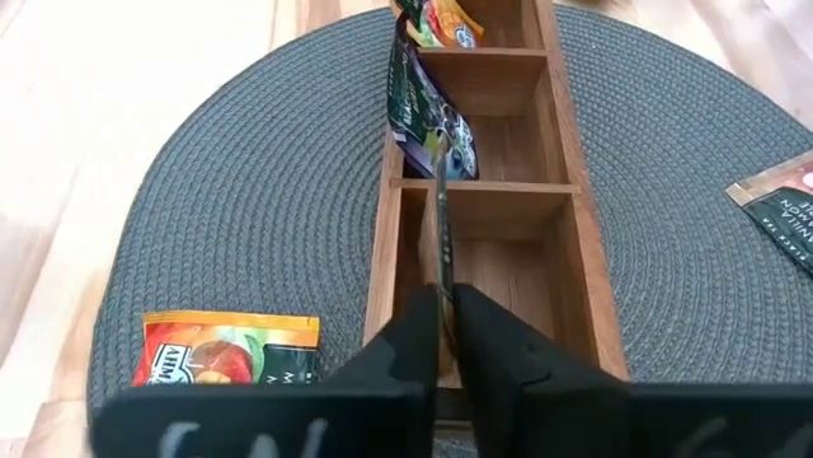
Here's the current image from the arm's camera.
Q: Distance the end effector must still advance to draw level with the tray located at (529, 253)?
A: About 7.7 centimetres
Q: gripper to the tray: go left or go right?
A: Right
